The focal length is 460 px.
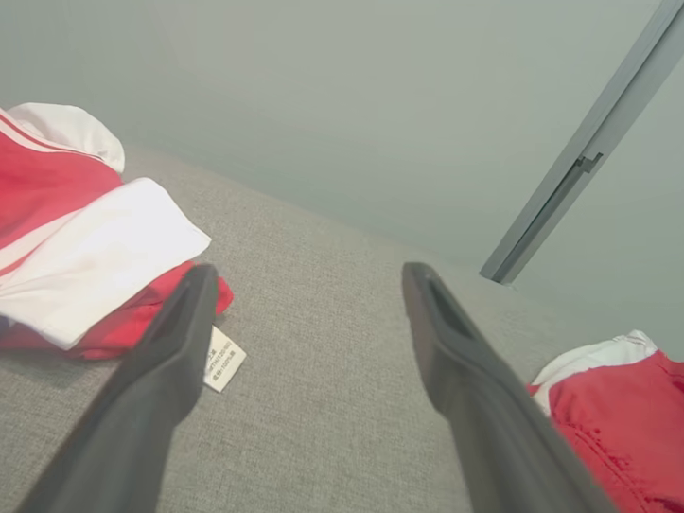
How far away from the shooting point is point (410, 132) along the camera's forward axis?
0.68 m

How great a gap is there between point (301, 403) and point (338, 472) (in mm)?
38

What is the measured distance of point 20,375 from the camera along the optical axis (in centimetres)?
19.1

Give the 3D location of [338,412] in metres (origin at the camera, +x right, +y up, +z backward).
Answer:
(-0.002, -0.081, -0.245)

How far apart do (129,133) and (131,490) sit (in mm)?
714

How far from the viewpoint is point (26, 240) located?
8.30 inches

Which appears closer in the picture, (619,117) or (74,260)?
(74,260)

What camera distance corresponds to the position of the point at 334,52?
0.63 metres

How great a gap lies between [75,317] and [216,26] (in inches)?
21.23

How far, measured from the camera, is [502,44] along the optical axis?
62.7 centimetres

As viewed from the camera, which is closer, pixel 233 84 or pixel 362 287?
pixel 362 287

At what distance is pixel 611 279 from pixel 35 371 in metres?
0.87

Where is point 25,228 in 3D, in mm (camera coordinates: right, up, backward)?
(-155, 14, -217)

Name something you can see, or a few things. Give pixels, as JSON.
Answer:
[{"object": "shorts", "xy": [658, 451]}]

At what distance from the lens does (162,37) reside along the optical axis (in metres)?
0.61

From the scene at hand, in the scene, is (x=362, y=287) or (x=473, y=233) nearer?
(x=362, y=287)

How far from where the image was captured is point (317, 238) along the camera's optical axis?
0.41 meters

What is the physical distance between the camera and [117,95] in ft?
2.13
